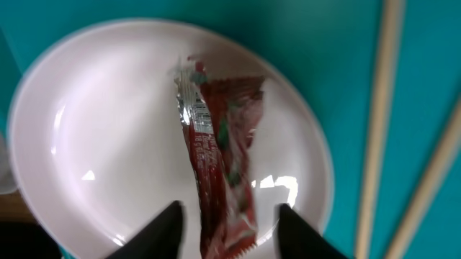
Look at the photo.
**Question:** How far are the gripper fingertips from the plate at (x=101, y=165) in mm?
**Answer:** 109 millimetres.

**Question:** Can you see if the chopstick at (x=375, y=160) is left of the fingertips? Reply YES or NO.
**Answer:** NO.

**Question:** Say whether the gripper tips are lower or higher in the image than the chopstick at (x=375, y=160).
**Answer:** Lower.

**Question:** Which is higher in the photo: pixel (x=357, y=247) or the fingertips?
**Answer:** The fingertips.

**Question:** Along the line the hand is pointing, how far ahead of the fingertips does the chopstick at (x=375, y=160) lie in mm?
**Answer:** 52 millimetres.

